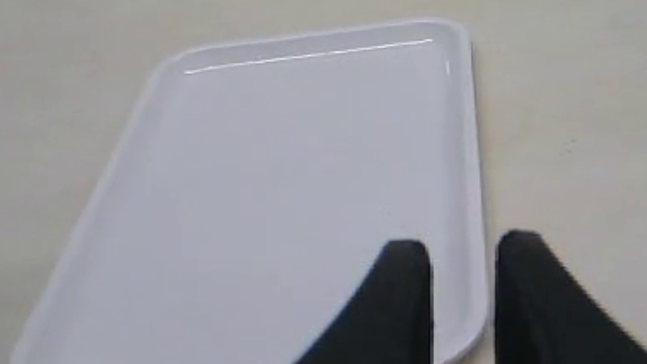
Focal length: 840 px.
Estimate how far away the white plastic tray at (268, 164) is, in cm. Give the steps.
Real size ≈ 20.5 cm
Opposite edges: (68, 239), (478, 189)
Apparent size = √((478 − 68)² + (239 − 189)²) = 413 px
Depth = focal length × real size ÷ apparent size = 840 × 20.5 ÷ 413 = 41.7 cm
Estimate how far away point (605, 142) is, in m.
0.437
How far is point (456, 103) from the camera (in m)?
0.479
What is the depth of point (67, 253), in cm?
41.4
